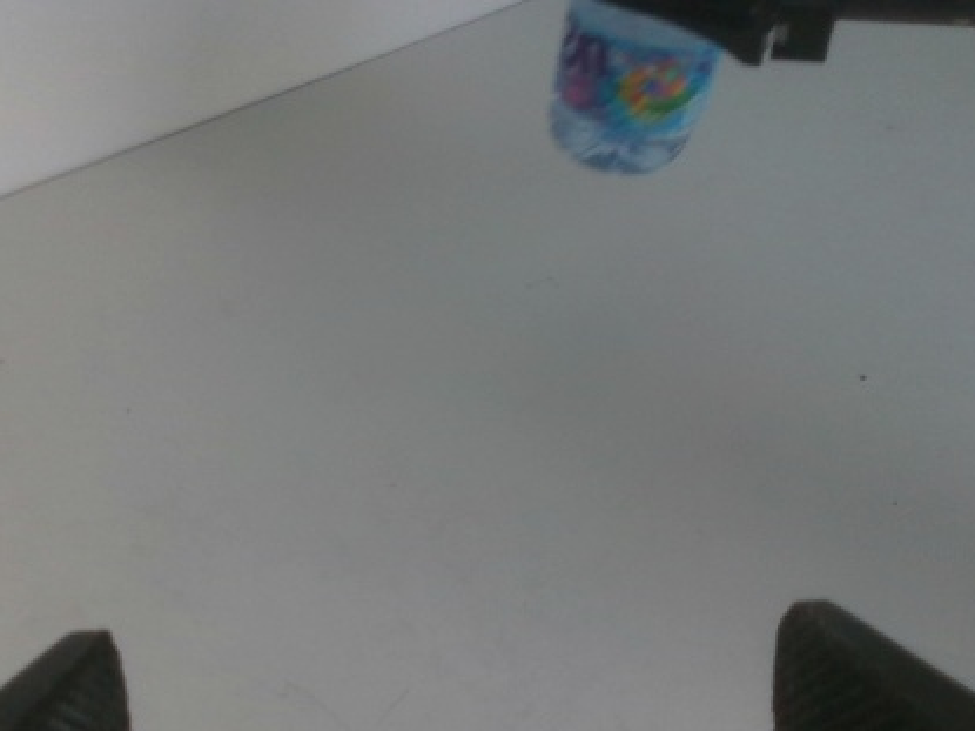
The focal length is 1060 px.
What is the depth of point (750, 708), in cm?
40.3
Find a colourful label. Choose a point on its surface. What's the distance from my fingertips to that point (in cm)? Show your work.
Where the fingertips would meet: pixel (466, 697), depth: about 11.9 cm
Colourful label: pixel (633, 83), depth: about 40.9 cm
Ahead = object depth - fingertip depth = 40.9 - 11.9 = 29.0 cm
Right of the fingertips: about 7.4 cm
Down from the fingertips: about -16.0 cm
Total distance = sqrt(ahead^2 + right^2 + down^2) = sqrt(29.0^2 + 7.4^2 + (-16.0)^2) = 33.9 cm
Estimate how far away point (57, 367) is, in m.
0.527
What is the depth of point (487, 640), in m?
0.426
